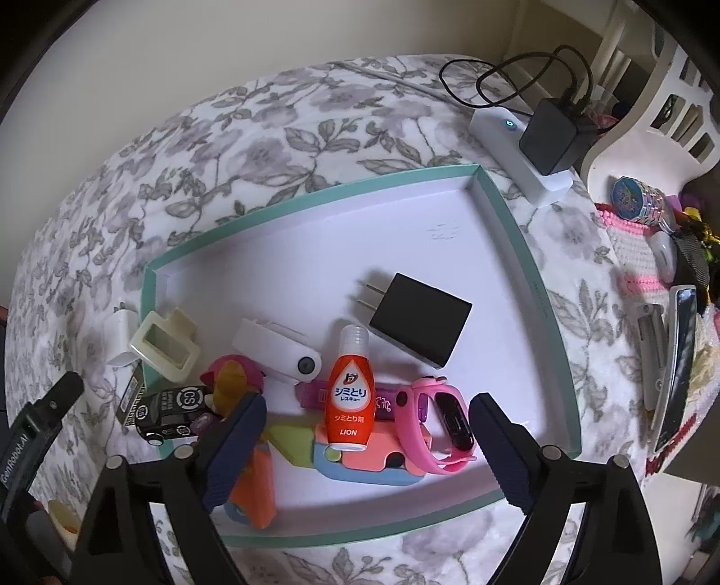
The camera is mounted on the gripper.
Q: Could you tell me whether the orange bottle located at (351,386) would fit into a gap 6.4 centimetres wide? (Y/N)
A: Y.
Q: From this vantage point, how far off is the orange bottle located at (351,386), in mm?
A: About 148 millimetres from the camera.
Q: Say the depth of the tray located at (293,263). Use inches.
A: Looks like 7.9 inches.
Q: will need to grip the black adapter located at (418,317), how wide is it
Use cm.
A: Best guess: 5.0 centimetres.
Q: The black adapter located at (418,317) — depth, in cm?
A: About 15.9 centimetres.
